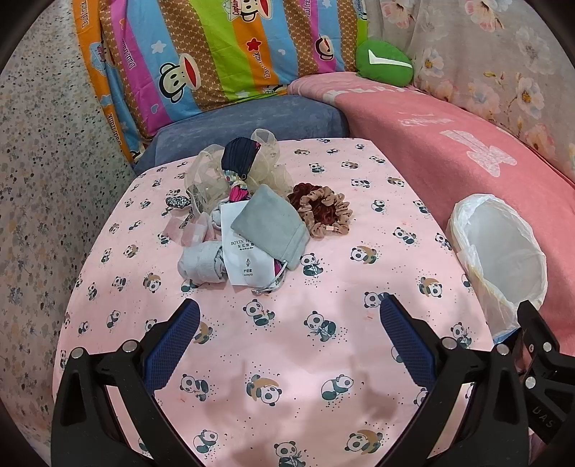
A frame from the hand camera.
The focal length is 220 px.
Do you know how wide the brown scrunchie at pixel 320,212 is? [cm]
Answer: 6.8 cm
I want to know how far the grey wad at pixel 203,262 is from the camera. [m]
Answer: 0.244 m
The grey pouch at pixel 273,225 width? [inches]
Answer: 3.7 in
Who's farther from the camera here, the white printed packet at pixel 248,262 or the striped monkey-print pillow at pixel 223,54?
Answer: The striped monkey-print pillow
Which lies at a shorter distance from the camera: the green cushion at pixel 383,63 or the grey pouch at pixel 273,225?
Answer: The grey pouch
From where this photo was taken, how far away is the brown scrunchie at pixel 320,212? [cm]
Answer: 30.8 cm
